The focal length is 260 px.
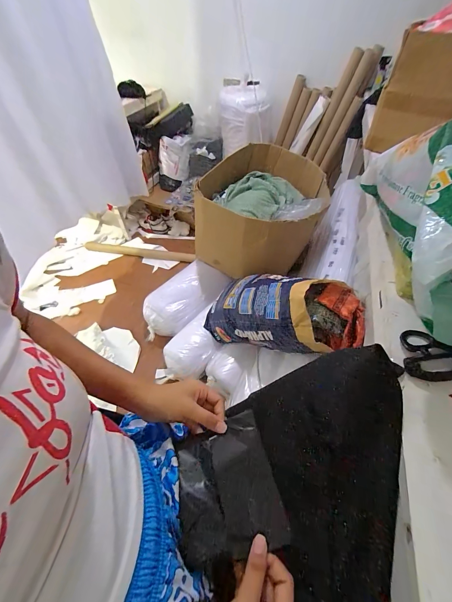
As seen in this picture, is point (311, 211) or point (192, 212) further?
point (192, 212)

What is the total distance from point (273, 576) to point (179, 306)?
1170mm

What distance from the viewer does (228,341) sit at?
121.9 cm

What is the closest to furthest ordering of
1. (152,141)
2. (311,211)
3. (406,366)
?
(406,366)
(311,211)
(152,141)

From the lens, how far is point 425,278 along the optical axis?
0.965ft

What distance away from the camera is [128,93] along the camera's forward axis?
5.650ft

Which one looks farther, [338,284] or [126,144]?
[126,144]

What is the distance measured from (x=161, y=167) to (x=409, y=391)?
6.765ft

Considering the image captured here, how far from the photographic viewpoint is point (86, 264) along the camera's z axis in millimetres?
1843

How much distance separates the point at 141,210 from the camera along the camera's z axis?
204.6 centimetres

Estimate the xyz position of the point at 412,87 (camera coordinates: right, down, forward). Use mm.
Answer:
(597, -684, 772)

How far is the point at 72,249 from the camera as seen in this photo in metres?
1.935

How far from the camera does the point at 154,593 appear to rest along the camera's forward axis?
24.4cm

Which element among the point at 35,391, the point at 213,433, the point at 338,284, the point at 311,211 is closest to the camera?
the point at 35,391

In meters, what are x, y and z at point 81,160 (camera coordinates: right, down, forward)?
(-0.801, -0.794, 1.481)

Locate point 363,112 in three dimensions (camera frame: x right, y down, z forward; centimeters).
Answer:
(70.3, -96.5, 125.1)

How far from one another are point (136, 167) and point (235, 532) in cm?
178.8

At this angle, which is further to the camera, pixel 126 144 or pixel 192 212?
pixel 192 212

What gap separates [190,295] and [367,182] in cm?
96.8

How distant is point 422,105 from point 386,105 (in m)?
0.110

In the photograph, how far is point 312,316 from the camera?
83.3 centimetres

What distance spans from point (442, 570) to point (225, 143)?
1941 mm

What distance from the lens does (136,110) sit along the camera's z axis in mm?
1695
